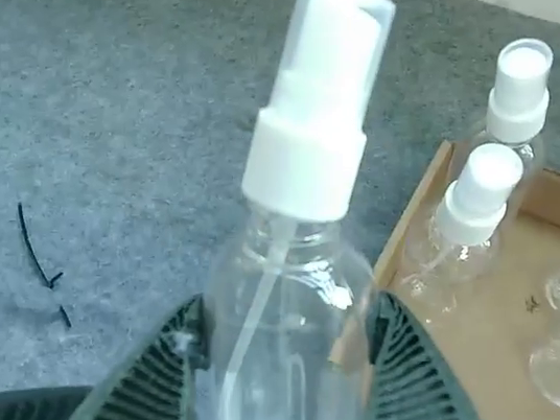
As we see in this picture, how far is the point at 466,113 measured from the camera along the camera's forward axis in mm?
339

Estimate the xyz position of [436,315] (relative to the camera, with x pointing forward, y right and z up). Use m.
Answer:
(0.268, 0.091, -0.061)

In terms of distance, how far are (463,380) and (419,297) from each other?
0.051 meters

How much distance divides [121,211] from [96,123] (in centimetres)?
9.0

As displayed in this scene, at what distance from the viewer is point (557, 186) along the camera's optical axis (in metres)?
0.262

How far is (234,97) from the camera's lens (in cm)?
37.8

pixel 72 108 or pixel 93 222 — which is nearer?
pixel 93 222

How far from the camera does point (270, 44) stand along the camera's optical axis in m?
0.403

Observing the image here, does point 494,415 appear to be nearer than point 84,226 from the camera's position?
Yes

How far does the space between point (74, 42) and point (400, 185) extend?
321mm

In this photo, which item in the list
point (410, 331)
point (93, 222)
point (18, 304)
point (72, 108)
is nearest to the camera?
point (410, 331)

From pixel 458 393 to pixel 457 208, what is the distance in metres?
0.094

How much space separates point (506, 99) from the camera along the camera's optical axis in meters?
0.175

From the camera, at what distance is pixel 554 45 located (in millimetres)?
360

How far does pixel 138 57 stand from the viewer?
0.416 m

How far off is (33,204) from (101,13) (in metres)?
0.207

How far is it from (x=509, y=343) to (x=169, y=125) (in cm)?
28.0

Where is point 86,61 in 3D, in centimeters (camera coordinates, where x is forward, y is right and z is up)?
(42.3, -16.8, 12.9)

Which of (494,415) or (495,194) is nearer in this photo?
(495,194)

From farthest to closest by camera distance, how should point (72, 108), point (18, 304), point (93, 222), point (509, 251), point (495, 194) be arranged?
point (72, 108)
point (93, 222)
point (18, 304)
point (509, 251)
point (495, 194)

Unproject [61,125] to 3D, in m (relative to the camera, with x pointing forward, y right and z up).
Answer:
(0.388, -0.174, 0.067)

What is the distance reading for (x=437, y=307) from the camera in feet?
0.886

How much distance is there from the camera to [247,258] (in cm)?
10.1
